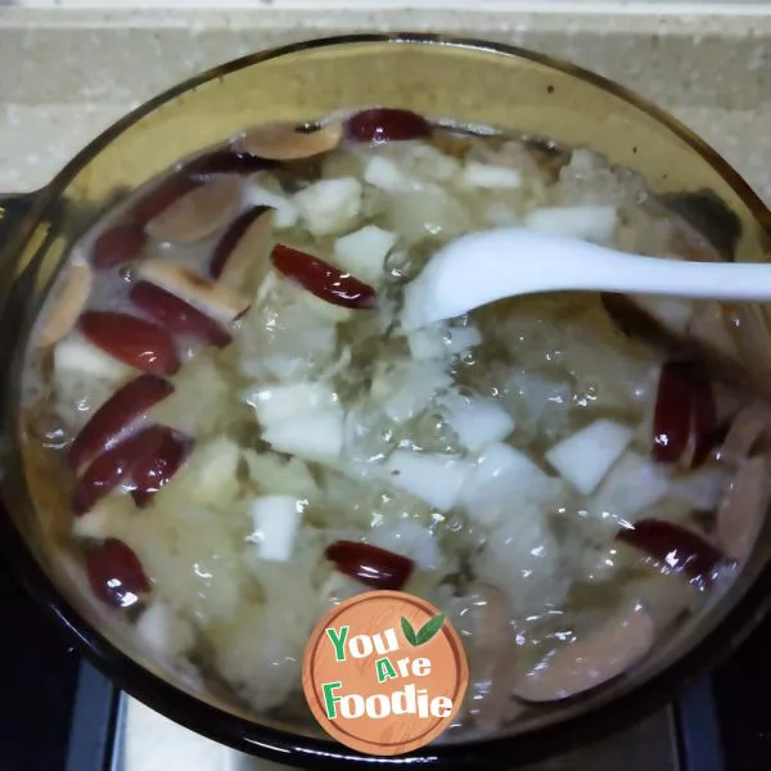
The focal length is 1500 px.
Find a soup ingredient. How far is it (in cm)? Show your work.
Location: (590, 658)
Edges: (519, 697), (652, 623)
Size in the image = √((652 - 519)² + (697 - 623)²) = 152 px
Actual size ≈ 3.6 cm
Distance from the camera = focal length × actual size / size in the image = 1500 × 3.6 / 152 = 35.5 cm
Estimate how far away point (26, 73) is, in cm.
47.0
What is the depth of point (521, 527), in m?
0.38
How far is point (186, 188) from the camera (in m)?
0.43
